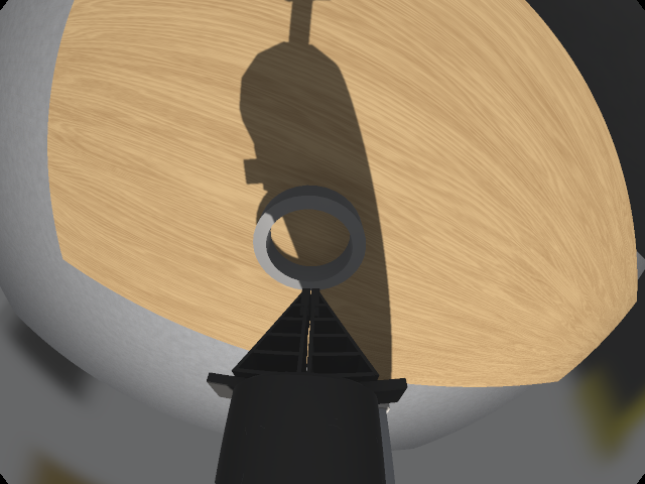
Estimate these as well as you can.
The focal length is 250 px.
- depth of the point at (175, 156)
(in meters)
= 0.189
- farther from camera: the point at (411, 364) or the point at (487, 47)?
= point at (411, 364)
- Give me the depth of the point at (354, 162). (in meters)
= 0.197
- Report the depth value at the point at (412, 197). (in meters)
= 0.213
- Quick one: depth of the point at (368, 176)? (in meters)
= 0.204
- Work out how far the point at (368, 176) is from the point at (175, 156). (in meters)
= 0.175
